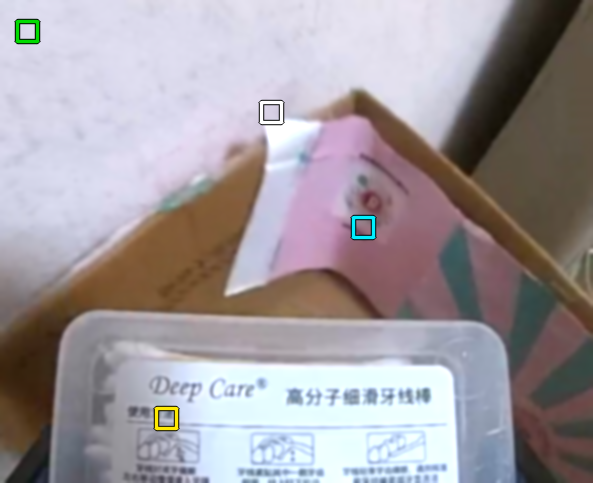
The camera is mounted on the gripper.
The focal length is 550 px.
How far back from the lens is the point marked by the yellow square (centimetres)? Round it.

It's roughly 8 centimetres from the lens.

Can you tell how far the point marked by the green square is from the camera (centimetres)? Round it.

Roughly 10 centimetres.

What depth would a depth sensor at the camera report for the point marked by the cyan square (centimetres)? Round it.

Its depth is about 23 centimetres.

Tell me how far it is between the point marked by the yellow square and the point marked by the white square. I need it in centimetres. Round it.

About 14 centimetres.

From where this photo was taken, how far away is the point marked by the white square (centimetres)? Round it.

It's roughly 20 centimetres from the lens.

